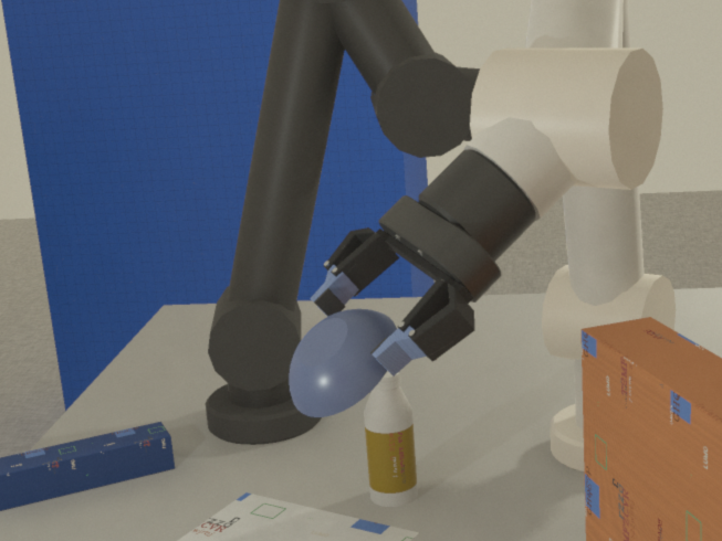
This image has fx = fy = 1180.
what is distance of the point at (427, 105) to the camera
Answer: 1.23m.
The box at (76, 466) and the point at (336, 307): distance?
Answer: 0.51m.
Which is closest to the camera between the bottle at (390, 444) and the bowl at (338, 361)?
Answer: The bowl.
What's the as-the-crow-flies distance from the bottle at (390, 444) to the bowl at (338, 361)?
Answer: 0.38m.
From the camera, how far is the box at (76, 466)?
Answer: 1.27m.
How much distance separates the camera from the point at (165, 204)?
Answer: 2.79m.
